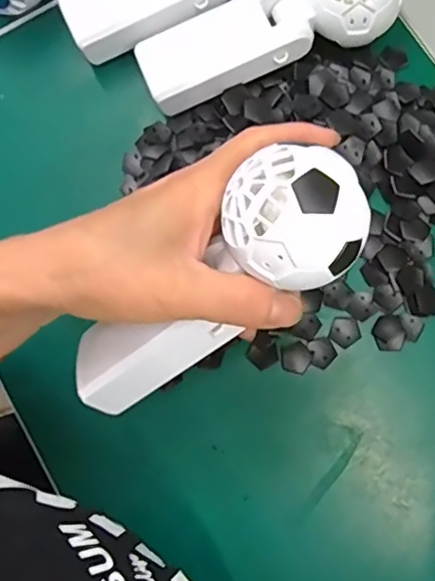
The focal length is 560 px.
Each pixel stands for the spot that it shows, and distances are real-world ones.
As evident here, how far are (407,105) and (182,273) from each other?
21.0 centimetres

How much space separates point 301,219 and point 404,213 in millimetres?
156

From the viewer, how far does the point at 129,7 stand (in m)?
0.355

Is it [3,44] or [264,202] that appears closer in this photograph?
[264,202]

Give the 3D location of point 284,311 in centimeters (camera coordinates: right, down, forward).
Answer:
(3.0, 0.9, 24.6)

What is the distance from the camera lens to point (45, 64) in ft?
1.298

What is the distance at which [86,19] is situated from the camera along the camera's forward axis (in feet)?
1.178

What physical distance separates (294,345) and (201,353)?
3.52 inches

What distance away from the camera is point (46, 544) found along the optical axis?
22.3 cm

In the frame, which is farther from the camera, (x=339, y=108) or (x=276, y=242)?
(x=339, y=108)

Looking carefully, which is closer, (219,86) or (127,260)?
(127,260)

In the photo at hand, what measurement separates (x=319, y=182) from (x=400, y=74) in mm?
194

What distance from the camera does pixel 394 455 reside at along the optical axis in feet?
1.101

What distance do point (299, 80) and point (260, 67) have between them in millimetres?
27

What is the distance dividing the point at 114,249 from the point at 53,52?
22.5 cm

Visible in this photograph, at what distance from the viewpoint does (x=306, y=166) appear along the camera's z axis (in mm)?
219

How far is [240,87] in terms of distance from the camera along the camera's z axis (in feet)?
1.187

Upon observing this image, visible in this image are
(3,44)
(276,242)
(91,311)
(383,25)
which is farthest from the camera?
(3,44)

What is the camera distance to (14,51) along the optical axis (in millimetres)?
400

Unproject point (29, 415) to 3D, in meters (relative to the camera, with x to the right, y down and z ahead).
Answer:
(-0.112, 0.074, 0.363)

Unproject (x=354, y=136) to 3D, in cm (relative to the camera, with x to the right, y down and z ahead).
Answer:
(8.7, -9.8, 34.5)

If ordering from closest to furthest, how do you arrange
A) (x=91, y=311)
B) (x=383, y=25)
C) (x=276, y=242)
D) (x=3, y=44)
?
(x=276, y=242), (x=91, y=311), (x=383, y=25), (x=3, y=44)

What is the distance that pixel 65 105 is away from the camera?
15.91 inches
